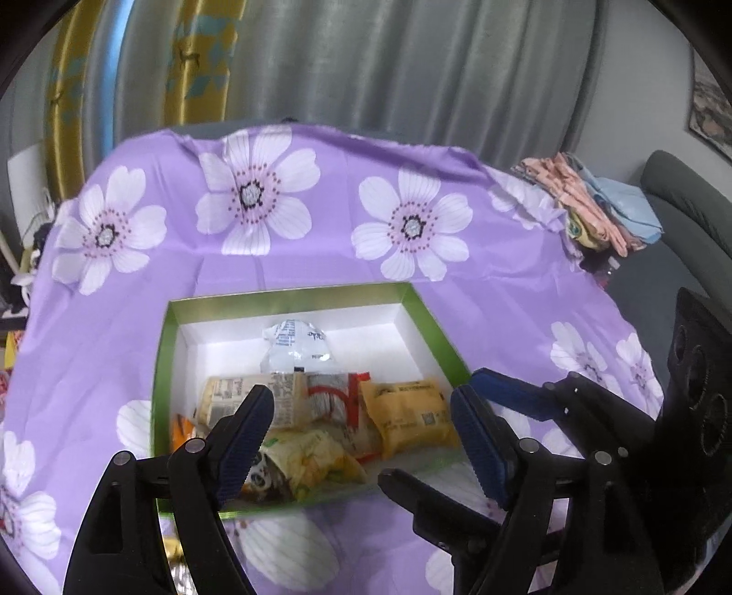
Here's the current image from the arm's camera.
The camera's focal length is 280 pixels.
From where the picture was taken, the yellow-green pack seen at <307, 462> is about 18.1 centimetres away.
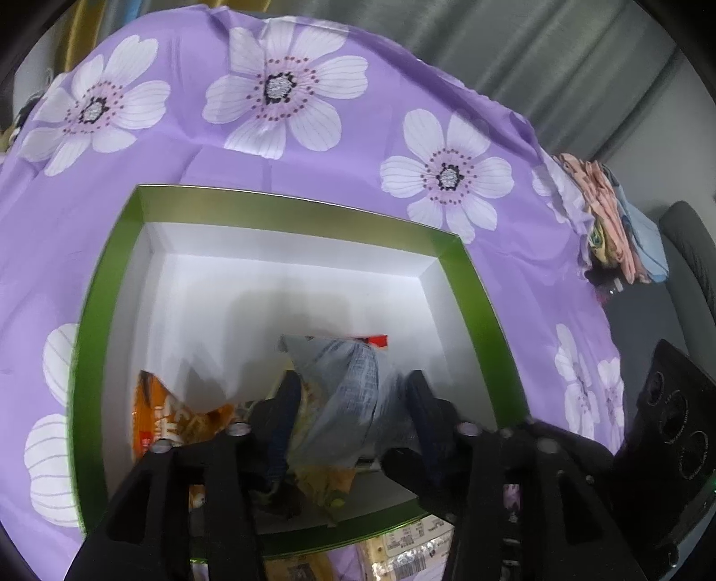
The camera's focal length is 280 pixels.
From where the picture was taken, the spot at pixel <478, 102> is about 29.1 centimetres away.
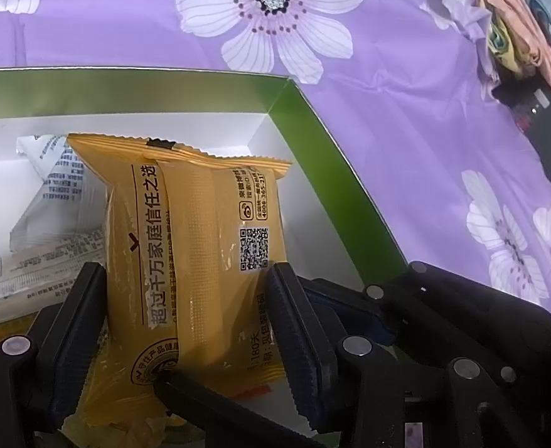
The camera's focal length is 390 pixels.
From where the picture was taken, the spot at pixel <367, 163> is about 34.5 centimetres away.
